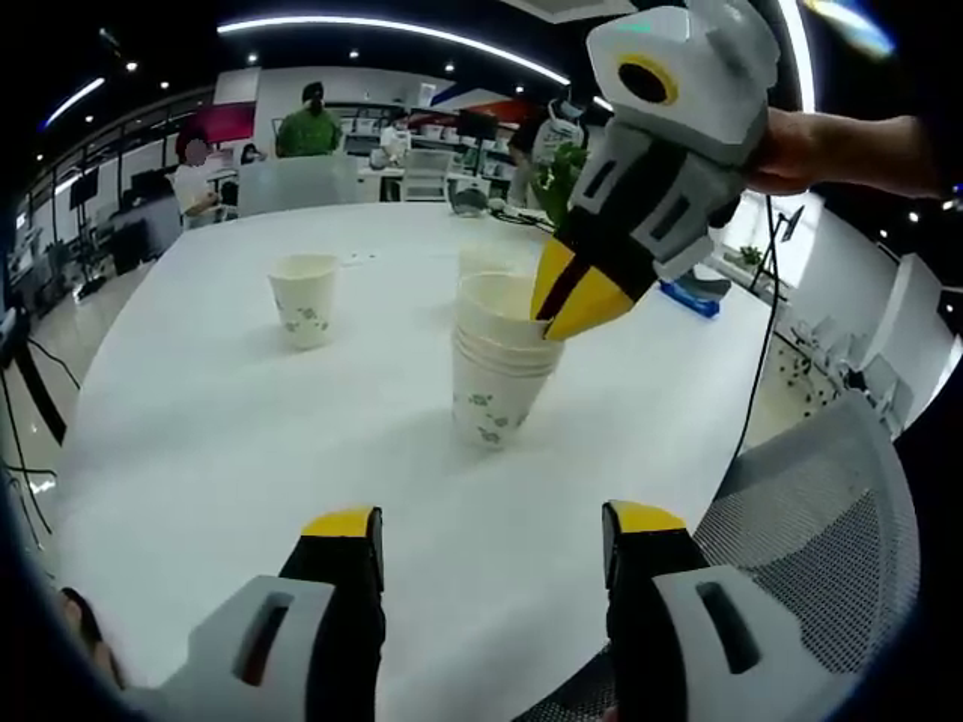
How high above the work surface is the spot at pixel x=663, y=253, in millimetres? 176 millimetres
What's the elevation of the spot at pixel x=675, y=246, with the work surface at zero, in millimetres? 182 millimetres
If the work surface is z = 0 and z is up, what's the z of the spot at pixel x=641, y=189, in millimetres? 201 millimetres
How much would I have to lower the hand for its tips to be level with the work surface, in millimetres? 82 millimetres
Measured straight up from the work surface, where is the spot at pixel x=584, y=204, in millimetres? 183 millimetres
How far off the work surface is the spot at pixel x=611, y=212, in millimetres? 184 millimetres
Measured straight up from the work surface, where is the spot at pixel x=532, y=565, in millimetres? 0 millimetres
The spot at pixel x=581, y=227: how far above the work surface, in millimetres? 171 millimetres
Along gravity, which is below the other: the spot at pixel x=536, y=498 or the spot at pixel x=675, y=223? the spot at pixel x=536, y=498
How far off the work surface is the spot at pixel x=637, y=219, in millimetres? 186 millimetres
